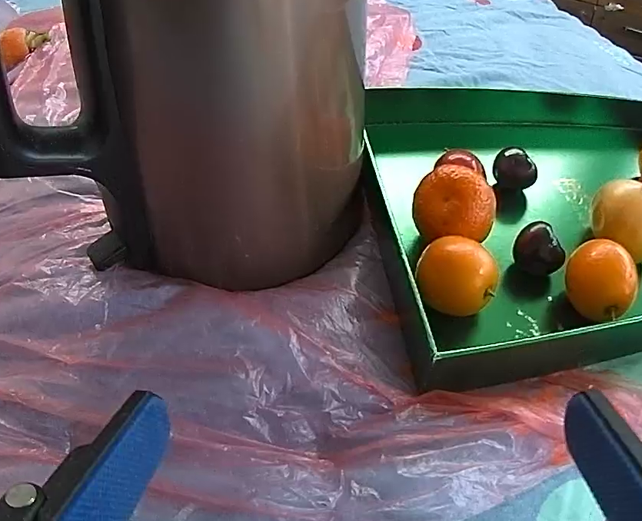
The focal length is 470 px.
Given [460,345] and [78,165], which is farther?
[460,345]

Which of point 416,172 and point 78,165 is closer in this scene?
point 78,165

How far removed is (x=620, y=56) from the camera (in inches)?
21.03

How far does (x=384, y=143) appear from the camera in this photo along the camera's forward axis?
1.061ft

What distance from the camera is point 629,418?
175 mm

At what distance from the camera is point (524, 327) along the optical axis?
21.6 centimetres

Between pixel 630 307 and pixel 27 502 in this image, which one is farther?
pixel 630 307

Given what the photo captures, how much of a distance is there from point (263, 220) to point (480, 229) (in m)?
0.11

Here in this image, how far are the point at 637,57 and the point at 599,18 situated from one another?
0.841ft

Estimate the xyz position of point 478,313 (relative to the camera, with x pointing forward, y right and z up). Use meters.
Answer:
(0.221, 0.077, -0.026)

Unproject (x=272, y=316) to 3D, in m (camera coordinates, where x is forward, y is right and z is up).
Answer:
(0.211, -0.022, -0.025)

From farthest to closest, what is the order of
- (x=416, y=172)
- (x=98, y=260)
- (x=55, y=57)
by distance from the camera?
(x=55, y=57) > (x=416, y=172) > (x=98, y=260)

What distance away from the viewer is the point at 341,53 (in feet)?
0.60

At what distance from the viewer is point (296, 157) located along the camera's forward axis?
0.661 ft

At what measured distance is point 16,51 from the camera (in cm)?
42.1

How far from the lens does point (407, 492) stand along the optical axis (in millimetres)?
157

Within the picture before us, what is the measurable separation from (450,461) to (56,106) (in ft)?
1.25

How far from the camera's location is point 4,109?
0.477ft

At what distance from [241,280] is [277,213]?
0.04m

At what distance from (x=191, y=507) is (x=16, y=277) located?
166 millimetres

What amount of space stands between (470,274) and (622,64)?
514 millimetres

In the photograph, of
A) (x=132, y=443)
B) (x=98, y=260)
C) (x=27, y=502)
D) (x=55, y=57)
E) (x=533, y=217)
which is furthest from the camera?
(x=55, y=57)

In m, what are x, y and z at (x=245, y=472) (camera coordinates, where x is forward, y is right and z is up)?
(0.165, -0.030, -0.080)
